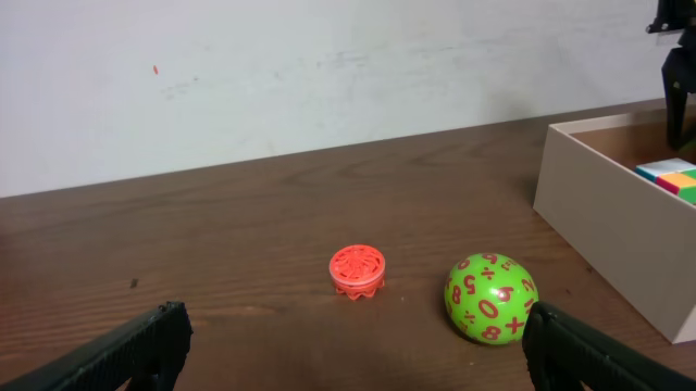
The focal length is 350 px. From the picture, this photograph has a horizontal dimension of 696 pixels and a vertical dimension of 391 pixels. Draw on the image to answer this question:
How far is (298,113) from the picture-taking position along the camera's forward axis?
57.2 cm

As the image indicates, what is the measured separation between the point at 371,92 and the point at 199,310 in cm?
40.4

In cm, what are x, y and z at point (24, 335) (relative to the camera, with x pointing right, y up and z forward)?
(-30.3, -12.9, 32.5)

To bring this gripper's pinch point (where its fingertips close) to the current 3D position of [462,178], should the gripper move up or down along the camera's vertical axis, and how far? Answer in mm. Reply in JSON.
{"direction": "up", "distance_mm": 57}

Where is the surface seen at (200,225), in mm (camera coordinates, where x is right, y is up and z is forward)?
(-192, -37, 450)

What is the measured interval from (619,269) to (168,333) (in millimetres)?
334

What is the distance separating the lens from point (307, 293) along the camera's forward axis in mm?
332

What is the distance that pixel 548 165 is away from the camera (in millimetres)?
362

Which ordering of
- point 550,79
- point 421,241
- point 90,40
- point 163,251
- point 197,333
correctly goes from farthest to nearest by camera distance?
point 550,79
point 90,40
point 163,251
point 421,241
point 197,333

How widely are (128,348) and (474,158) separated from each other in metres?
0.515

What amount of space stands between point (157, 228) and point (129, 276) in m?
0.089

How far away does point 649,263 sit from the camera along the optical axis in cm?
25.6

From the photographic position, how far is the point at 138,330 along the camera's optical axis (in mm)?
76

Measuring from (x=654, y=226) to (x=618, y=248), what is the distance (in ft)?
0.141

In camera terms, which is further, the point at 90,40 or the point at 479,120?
the point at 479,120

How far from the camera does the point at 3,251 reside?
0.448 m

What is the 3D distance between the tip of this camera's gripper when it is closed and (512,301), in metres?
0.178

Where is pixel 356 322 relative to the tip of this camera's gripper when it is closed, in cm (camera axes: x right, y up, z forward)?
(0.5, -7.2, 20.2)

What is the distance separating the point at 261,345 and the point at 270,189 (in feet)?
0.860

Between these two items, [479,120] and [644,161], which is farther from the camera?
[479,120]

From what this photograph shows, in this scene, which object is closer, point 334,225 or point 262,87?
point 334,225

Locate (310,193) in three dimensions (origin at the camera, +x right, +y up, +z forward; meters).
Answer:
(-0.056, 0.003, 0.486)

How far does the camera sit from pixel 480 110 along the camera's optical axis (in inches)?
23.91

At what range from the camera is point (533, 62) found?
576mm

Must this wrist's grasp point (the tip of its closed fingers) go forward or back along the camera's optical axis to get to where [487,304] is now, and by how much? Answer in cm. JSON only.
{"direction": "forward", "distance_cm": 13.9}

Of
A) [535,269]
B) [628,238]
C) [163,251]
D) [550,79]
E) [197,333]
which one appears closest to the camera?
[628,238]

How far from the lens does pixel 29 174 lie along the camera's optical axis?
1.863ft
